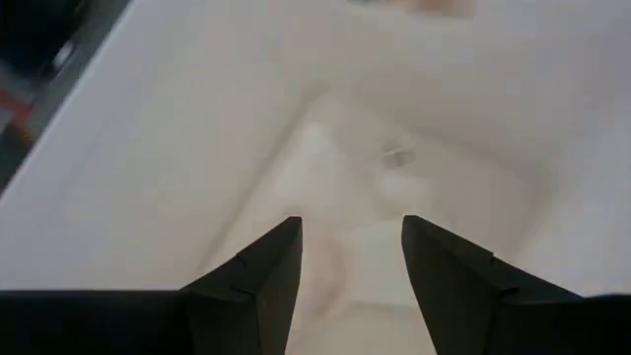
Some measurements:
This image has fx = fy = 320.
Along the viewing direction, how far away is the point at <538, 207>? 29 centimeters.
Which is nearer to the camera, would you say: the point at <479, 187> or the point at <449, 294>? The closer one is the point at <449, 294>.
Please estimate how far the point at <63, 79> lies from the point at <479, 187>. They're about 276 centimeters apart.
